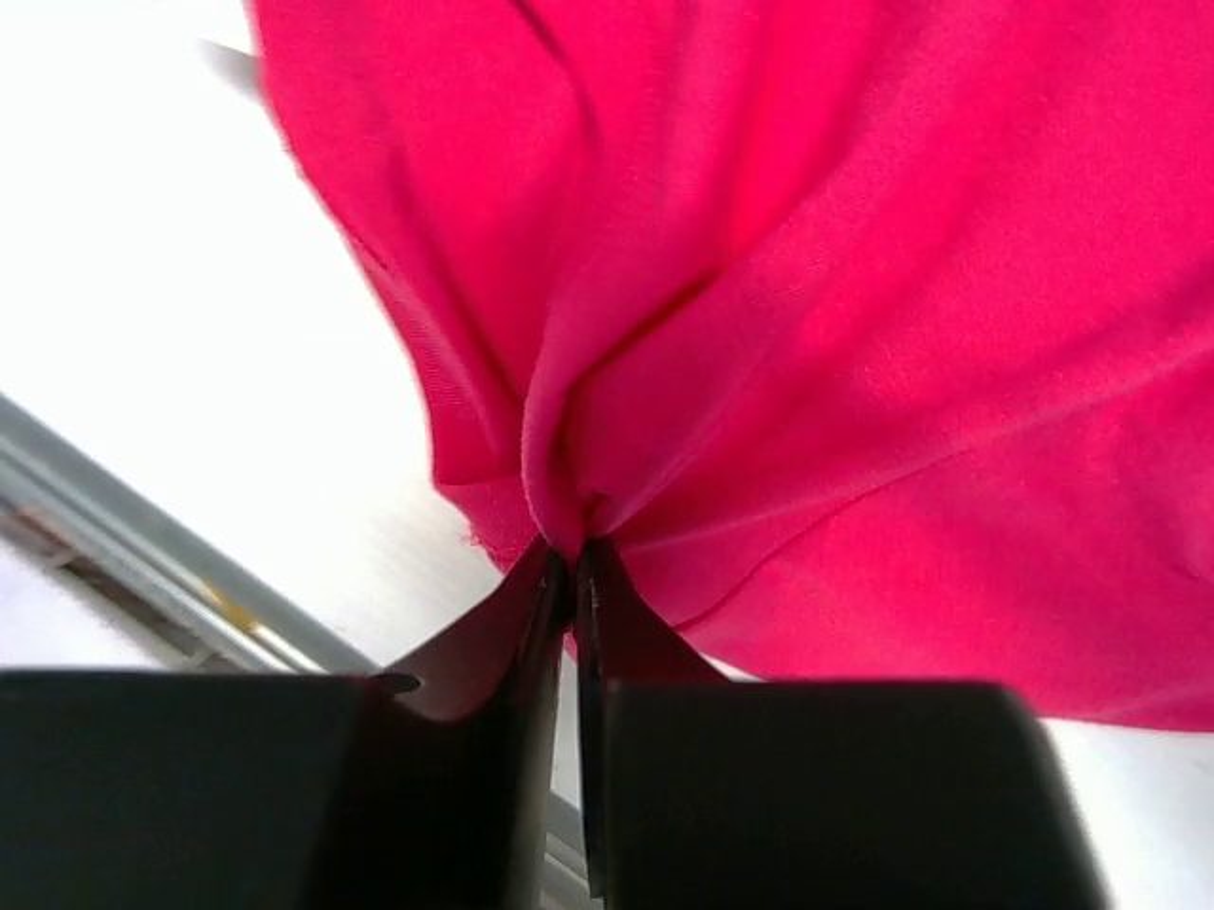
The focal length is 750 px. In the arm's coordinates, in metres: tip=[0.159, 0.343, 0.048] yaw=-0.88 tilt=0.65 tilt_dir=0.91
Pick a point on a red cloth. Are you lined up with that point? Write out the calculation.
Red cloth: pixel (807, 298)
Spot straight below the gripper: (588, 527)
Offset right in the image ≈ 0.043 m
Offset up in the image ≈ 0.050 m
Image right, in the arm's axes = (cos(yaw), sin(yaw)) = (cos(-0.88), sin(-0.88)) = (0.637, -0.771)
Image up, in the arm's axes = (-sin(yaw), cos(yaw)) = (0.771, 0.637)
Move = offset right × image right + offset up × image up = 0.043 × (0.637, -0.771) + 0.050 × (0.771, 0.637) = (0.066, -0.001) m
Goal = tip + move = (0.159, 0.343) + (0.066, -0.001) = (0.225, 0.342) m
Length of the move = √(0.066² + (-0.001)²) = 0.066 m
Lined up (within 0.02 m)? 0.066 ≥ 0.02, so no
